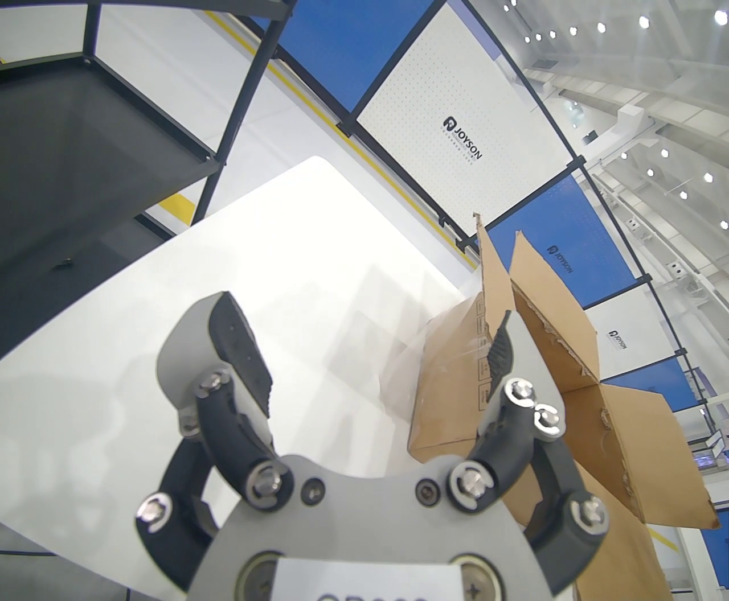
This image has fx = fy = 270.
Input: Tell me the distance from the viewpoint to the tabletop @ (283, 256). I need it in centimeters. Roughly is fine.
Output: Roughly 35cm from the viewpoint.
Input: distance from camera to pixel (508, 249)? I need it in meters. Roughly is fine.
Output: It's about 2.60m away.
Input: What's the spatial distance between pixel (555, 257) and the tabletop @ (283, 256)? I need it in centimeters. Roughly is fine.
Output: approx 288cm
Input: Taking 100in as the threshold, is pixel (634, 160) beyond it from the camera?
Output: Yes
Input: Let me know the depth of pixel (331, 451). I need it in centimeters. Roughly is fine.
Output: I'd say 28cm.
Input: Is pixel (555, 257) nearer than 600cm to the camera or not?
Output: Yes
